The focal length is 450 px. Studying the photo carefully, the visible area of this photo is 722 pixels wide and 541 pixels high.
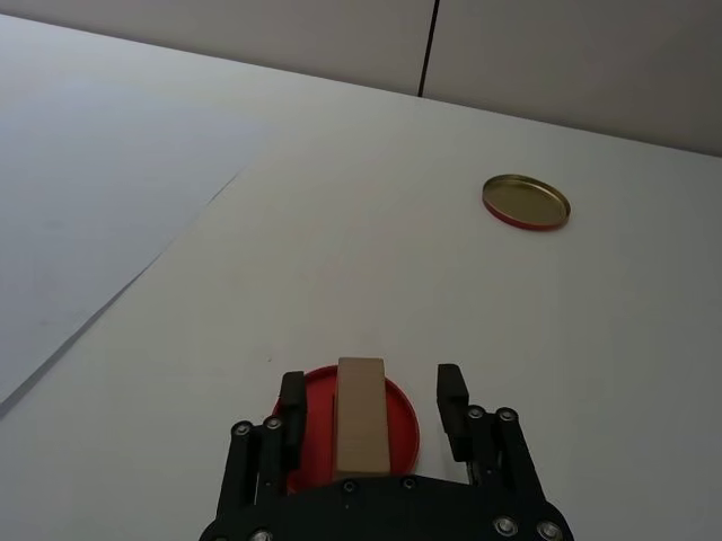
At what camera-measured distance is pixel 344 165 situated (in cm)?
36.2

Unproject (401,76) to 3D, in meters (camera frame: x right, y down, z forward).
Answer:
(0.045, -0.203, 0.460)

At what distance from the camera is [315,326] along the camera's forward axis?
0.245 metres

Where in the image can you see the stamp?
[359, 414]

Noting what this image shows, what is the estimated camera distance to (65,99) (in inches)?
15.49

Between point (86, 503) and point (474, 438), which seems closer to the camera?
point (474, 438)

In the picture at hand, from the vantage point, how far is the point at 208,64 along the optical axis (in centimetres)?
47.0

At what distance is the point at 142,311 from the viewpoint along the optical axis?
241 millimetres

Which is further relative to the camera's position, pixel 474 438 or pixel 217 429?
pixel 217 429

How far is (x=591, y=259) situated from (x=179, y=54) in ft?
1.506

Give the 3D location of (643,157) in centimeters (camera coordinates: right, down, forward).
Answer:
(27.0, -10.8, 41.6)

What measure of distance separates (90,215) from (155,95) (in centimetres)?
17.8

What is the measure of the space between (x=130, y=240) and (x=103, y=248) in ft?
0.052

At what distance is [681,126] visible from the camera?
1.391 ft

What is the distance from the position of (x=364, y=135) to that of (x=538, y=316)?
223 millimetres

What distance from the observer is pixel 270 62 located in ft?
1.594

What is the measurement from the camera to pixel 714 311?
0.283m

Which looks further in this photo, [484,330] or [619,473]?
[484,330]
